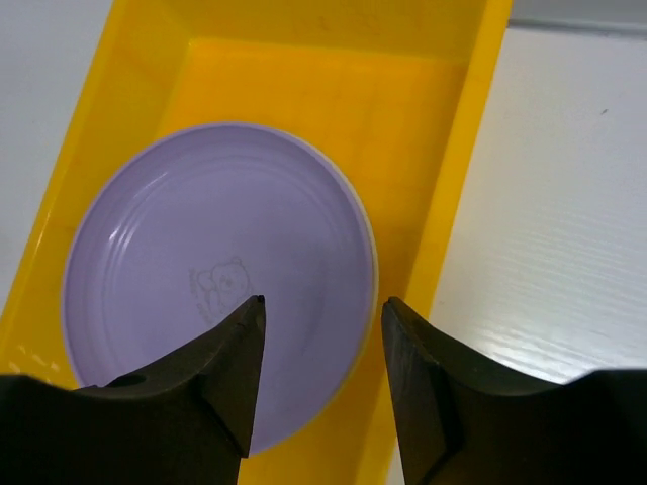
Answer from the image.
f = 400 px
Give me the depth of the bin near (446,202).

~0.181m

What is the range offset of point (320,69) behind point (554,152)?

~0.048m

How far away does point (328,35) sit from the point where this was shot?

~0.263m

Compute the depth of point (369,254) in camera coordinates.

~0.210m

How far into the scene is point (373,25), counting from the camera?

~0.243m

